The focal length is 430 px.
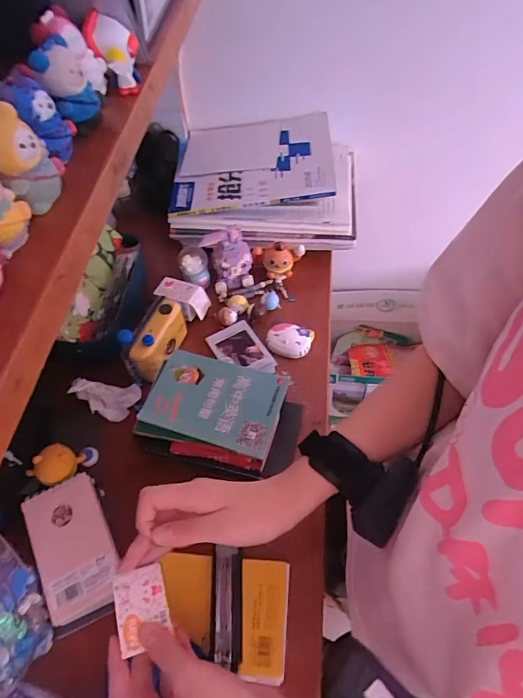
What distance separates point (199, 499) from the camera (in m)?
0.330

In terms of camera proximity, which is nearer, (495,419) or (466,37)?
(495,419)

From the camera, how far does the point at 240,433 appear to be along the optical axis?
45.7 cm

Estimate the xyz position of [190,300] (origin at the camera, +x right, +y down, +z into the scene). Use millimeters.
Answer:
(-104, -72, 637)

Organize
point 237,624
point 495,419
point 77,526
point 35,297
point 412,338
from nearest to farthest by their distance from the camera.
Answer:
point 495,419
point 35,297
point 237,624
point 77,526
point 412,338

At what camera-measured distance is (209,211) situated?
673 mm

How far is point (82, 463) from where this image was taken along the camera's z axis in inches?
20.85

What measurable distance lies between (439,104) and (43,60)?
2.119ft

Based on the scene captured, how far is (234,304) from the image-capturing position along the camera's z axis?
2.139 feet

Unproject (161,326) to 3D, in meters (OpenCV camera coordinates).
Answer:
(-0.134, -0.030, 0.577)

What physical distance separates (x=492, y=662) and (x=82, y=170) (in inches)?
15.13

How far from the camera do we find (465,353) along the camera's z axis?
1.102ft

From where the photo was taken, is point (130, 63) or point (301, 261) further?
point (301, 261)

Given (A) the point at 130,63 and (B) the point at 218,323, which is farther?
(B) the point at 218,323

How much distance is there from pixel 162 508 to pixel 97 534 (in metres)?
0.189

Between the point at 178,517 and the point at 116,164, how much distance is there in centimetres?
26.0

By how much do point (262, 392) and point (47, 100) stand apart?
0.324 metres

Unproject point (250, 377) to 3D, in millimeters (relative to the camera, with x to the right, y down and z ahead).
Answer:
(-13, 33, 497)

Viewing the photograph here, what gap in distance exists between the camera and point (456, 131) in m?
0.780

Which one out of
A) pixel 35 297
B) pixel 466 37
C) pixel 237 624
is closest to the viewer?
pixel 35 297

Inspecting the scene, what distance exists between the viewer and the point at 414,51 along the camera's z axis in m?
0.580

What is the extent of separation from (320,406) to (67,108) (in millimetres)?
438

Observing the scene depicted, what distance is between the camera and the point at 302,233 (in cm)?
67.8
